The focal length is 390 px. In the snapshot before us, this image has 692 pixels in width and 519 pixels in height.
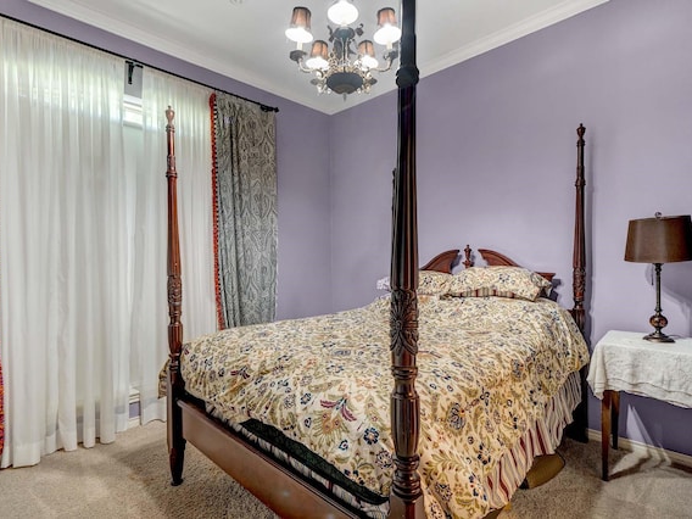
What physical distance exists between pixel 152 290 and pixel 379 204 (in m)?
2.21

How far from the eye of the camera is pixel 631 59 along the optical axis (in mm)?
2472

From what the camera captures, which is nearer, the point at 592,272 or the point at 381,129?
the point at 592,272

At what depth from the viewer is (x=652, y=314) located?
239 centimetres

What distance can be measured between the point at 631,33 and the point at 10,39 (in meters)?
3.80

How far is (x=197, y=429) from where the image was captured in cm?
186

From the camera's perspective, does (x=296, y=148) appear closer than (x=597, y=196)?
No

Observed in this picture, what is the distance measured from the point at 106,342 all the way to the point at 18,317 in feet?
1.69

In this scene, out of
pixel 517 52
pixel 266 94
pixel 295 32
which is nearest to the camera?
pixel 295 32

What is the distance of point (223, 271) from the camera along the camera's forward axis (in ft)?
10.7

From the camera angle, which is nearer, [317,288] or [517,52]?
[517,52]

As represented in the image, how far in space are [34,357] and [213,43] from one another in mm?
2562

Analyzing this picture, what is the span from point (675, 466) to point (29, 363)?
12.6ft

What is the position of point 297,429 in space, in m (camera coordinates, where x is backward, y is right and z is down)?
(-1.30, -0.16, 0.57)

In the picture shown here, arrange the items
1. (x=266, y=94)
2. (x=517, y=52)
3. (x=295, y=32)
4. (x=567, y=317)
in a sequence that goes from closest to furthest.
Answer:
(x=295, y=32) → (x=567, y=317) → (x=517, y=52) → (x=266, y=94)

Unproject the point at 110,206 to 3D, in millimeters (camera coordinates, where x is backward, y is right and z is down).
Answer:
(-2686, -1637, -368)

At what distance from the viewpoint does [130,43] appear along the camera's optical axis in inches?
112

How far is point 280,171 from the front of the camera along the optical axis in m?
3.90

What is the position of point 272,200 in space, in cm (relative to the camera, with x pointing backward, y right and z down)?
(-368, -70, -56)

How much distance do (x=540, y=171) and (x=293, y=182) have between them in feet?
7.50

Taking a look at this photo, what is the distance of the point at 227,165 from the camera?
3.32m

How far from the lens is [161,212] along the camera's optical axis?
295 centimetres

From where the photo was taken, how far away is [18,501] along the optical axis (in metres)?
1.92
